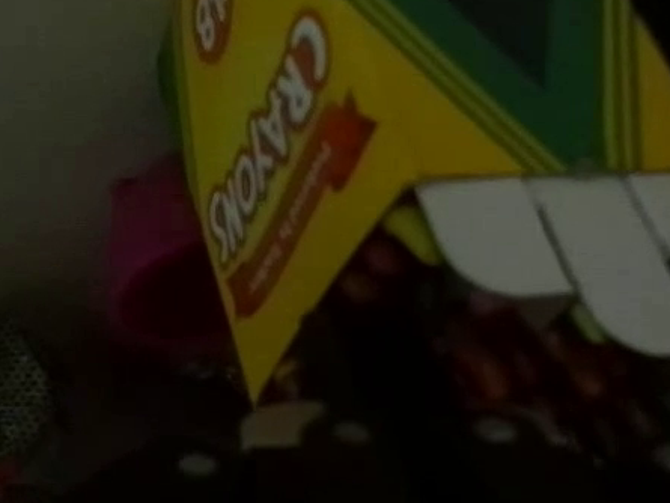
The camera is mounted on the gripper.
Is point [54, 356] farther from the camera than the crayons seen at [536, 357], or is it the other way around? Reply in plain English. Point [54, 356] sits farther back.
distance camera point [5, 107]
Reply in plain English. The depth is 0.237 m.
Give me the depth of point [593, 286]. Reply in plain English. About 0.157 m.
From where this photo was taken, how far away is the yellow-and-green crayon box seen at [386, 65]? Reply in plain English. Around 0.164 m.
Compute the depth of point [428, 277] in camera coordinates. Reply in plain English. Point [428, 277] sits about 0.164 m away.
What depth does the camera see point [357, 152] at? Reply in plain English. That's 0.166 m.
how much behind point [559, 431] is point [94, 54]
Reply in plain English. Looks like 0.053 m.
